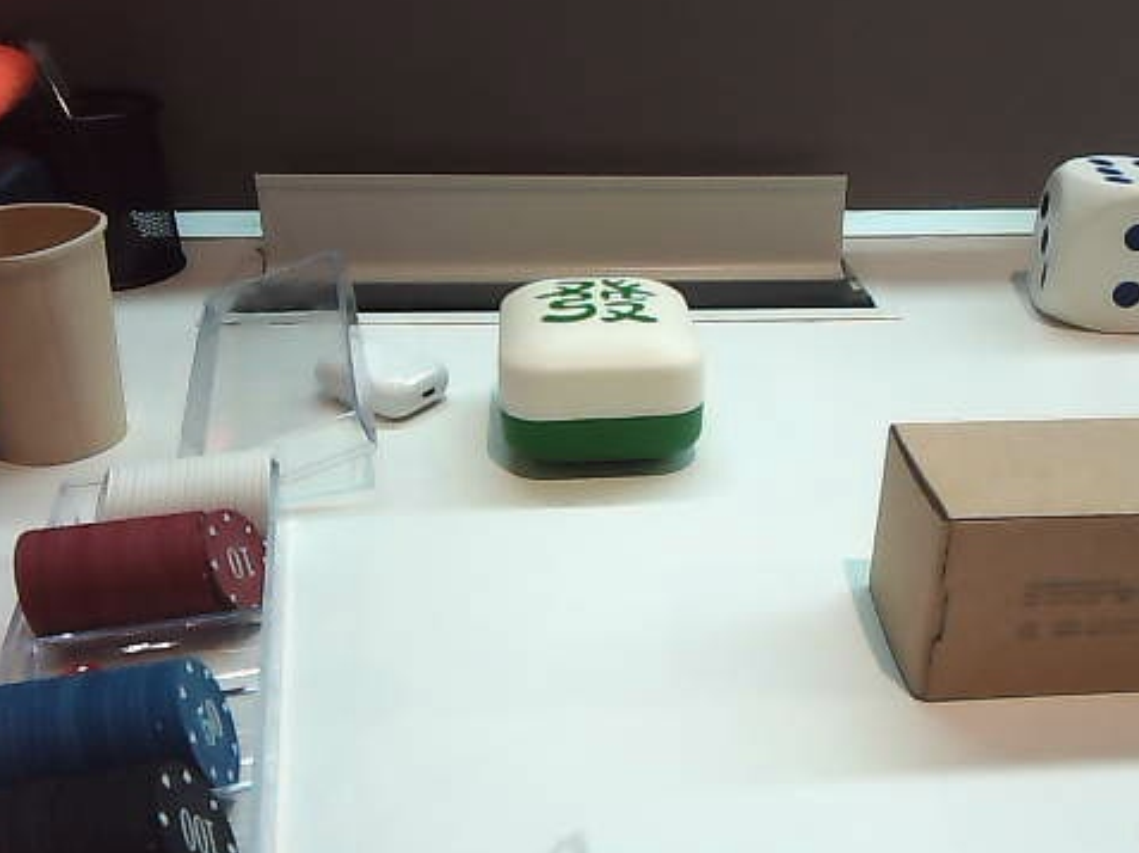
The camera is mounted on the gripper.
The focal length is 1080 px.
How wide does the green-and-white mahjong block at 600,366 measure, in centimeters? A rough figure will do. The span of the green-and-white mahjong block at 600,366 from edge to edge is 8 cm.
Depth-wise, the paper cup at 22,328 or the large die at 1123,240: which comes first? When the paper cup at 22,328 and the large die at 1123,240 are compared by distance to the camera, the closer is the paper cup.
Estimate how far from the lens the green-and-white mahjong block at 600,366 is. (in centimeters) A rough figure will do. Along the camera's viewing axis, the green-and-white mahjong block at 600,366 is 43 cm out.
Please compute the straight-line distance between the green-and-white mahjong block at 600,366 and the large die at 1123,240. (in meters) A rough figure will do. The green-and-white mahjong block at 600,366 and the large die at 1123,240 are 0.32 m apart.
